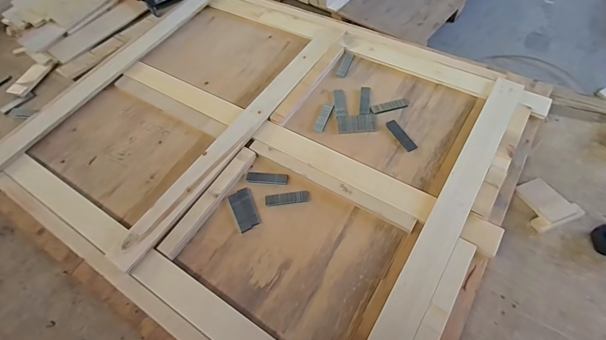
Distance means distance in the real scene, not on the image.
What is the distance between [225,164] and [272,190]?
14.2cm

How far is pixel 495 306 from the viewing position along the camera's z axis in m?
0.68

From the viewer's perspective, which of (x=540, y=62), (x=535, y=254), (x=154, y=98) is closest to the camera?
(x=535, y=254)

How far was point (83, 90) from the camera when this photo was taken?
1059mm

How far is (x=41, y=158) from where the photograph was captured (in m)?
0.93

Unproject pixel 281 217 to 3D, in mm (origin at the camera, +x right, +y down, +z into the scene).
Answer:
(-51, 113, 802)

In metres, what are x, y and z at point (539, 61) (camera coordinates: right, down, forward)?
(1.296, -0.595, 1.840)

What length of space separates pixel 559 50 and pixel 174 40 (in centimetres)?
200.9

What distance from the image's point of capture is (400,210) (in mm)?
774

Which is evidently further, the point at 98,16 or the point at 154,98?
the point at 98,16

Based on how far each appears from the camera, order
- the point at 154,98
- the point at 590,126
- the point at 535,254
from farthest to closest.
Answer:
the point at 154,98
the point at 590,126
the point at 535,254

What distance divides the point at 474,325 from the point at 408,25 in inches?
66.96

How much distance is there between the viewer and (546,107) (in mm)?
886

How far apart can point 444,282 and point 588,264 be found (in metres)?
0.32

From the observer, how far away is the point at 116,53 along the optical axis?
115.1 centimetres

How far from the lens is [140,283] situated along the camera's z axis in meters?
0.73

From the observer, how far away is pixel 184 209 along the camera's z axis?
80.6 cm

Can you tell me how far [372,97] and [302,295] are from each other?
1.911ft

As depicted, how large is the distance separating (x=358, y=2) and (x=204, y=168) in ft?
5.57

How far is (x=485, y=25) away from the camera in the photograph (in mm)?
2025

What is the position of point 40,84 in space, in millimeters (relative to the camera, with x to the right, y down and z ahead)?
(-870, -285, 1114)

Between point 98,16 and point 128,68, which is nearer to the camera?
point 128,68

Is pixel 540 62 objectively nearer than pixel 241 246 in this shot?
No
